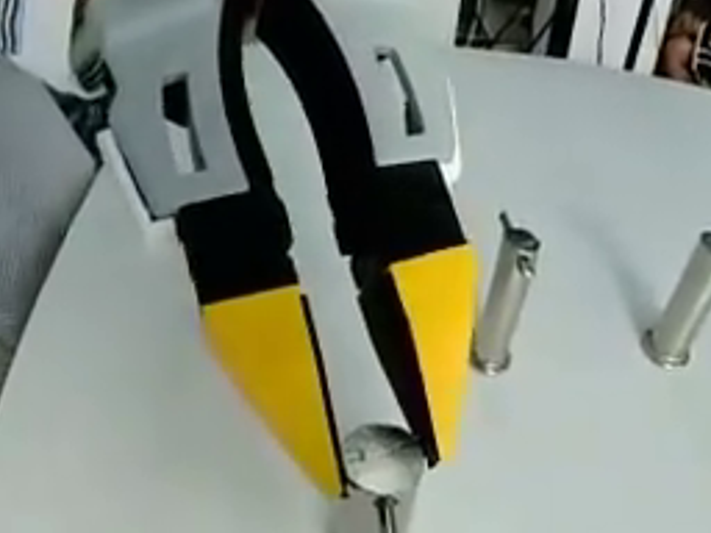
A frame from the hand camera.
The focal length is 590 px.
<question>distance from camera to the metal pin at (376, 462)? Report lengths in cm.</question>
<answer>Around 12.6 cm.</answer>
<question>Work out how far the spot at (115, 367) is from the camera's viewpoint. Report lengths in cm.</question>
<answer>Around 23.0 cm.</answer>
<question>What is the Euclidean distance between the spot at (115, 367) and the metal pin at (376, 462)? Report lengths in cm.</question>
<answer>Around 14.8 cm.</answer>
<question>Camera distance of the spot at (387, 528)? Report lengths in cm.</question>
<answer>Around 11.9 cm.</answer>
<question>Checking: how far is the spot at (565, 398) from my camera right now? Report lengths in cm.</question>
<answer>Around 22.6 cm.</answer>
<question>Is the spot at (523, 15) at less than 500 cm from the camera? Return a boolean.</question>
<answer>True</answer>
